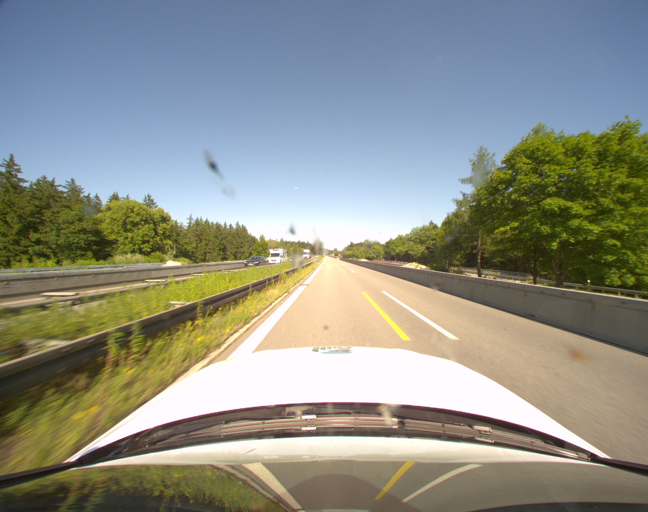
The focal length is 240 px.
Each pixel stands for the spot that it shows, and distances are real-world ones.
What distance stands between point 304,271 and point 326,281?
532 cm

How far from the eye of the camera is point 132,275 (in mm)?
13867

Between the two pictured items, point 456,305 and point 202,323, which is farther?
point 456,305

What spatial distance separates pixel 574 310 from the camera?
474 centimetres

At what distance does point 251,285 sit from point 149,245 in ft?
213

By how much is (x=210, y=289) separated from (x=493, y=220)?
17118mm

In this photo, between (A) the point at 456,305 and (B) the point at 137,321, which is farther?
(A) the point at 456,305

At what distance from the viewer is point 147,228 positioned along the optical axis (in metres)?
58.5

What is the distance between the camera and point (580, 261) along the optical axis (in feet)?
43.2

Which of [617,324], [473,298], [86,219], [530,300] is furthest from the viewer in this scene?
[86,219]

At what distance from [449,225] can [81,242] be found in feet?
217

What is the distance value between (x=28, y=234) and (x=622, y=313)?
252 ft

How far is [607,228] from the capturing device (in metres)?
9.66

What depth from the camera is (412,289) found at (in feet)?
35.3

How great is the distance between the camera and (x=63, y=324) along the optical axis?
253cm

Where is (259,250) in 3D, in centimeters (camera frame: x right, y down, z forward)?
(-2099, -135, 7352)

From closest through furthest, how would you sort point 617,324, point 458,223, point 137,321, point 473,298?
1. point 137,321
2. point 617,324
3. point 473,298
4. point 458,223

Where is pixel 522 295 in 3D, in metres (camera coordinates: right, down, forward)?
(4.83, 1.00, 6.05)

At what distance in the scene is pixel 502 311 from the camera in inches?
249

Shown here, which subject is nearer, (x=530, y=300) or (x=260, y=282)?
(x=530, y=300)

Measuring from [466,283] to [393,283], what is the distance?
4.82 metres

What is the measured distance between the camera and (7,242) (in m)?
45.6

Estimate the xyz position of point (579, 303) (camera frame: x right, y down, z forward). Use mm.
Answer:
(4810, 921, 4646)
